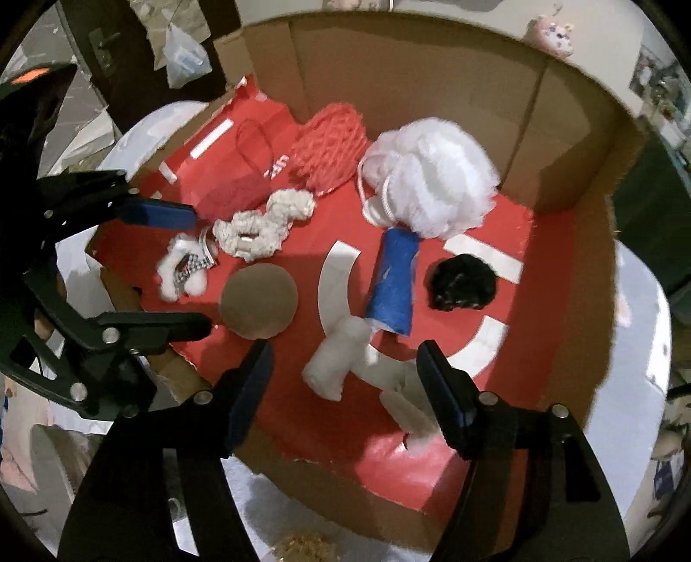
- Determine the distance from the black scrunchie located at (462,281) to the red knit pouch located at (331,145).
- about 0.135 meters
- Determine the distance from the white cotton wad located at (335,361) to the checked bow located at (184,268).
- about 0.143 meters
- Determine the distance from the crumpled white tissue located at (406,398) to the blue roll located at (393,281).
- about 0.069 meters
